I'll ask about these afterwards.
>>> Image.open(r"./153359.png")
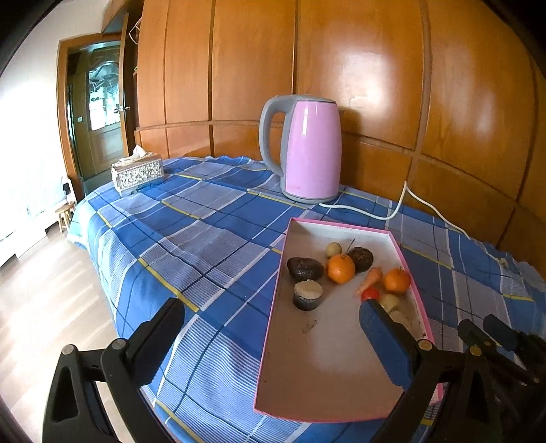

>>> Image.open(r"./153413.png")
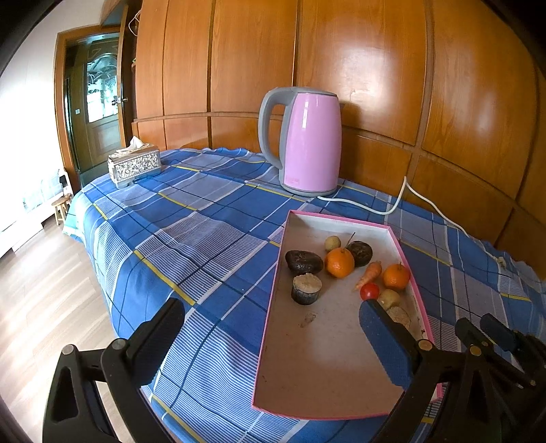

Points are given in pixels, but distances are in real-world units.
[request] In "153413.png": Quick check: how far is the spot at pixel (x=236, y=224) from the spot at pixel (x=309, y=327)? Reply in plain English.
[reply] Straight-line distance, the spot at pixel (x=236, y=224) to the spot at pixel (x=309, y=327): 23.1 centimeters.
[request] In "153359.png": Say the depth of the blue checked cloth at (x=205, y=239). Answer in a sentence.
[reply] Measured from the camera, the blue checked cloth at (x=205, y=239) is 36.4 centimeters away.
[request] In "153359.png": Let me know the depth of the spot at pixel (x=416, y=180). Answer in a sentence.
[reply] The distance between the lens and the spot at pixel (x=416, y=180) is 47.6 centimeters.
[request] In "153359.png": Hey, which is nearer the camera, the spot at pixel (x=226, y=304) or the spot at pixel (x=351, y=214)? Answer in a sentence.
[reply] Of the spot at pixel (x=226, y=304) and the spot at pixel (x=351, y=214), the camera is closer to the spot at pixel (x=226, y=304).
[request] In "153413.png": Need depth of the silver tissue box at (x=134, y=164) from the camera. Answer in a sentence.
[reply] The camera is separated from the silver tissue box at (x=134, y=164) by 51.8 centimeters.
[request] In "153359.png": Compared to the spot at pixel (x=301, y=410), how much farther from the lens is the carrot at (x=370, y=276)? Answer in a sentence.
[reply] The range offset of the carrot at (x=370, y=276) beyond the spot at pixel (x=301, y=410) is 12.6 centimeters.
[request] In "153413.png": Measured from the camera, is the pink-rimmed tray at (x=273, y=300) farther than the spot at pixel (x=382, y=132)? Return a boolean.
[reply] false
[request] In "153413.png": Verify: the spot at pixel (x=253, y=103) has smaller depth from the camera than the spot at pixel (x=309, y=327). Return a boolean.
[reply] false
